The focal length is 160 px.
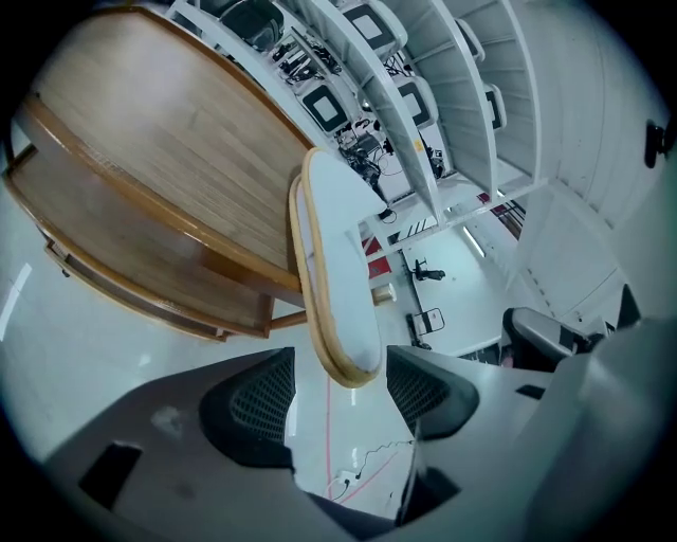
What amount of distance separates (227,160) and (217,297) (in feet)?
0.744

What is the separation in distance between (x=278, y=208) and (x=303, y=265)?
0.073m

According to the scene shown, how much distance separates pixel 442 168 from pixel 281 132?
1116 mm

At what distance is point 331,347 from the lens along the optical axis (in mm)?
88

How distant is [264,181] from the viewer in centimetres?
13.7

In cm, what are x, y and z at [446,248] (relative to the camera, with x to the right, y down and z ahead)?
(339.0, -76.1, 464.2)

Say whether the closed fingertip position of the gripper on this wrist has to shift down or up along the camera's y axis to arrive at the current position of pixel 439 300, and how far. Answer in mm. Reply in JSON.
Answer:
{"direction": "down", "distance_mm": 769}

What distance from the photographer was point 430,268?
15.469 feet

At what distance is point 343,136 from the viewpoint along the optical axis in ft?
2.810

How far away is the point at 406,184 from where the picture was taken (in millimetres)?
1474

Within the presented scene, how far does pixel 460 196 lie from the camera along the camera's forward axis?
3.844ft

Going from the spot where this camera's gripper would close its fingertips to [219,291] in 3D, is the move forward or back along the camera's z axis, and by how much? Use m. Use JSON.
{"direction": "forward", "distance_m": 0.133}

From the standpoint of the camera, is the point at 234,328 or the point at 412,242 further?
the point at 412,242

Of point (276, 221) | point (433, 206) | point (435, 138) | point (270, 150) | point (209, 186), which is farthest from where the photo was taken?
point (435, 138)

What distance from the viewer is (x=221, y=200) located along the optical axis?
91mm

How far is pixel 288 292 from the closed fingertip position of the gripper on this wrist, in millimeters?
61

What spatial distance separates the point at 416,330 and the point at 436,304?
977mm

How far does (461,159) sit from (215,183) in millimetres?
1578

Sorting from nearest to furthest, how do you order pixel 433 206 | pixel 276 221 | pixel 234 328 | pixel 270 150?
pixel 276 221 < pixel 270 150 < pixel 234 328 < pixel 433 206

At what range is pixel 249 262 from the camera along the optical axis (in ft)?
0.279

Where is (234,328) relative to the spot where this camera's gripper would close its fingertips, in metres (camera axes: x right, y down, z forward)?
(-0.197, 0.047, 0.132)

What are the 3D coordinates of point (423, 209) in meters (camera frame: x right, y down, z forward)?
(0.738, -0.569, 1.312)

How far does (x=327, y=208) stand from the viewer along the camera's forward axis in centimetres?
14.4

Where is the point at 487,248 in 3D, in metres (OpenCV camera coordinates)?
(4.208, -0.682, 3.706)

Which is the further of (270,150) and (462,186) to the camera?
(462,186)

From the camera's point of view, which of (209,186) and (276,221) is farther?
(276,221)

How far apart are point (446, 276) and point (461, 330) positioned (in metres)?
1.623
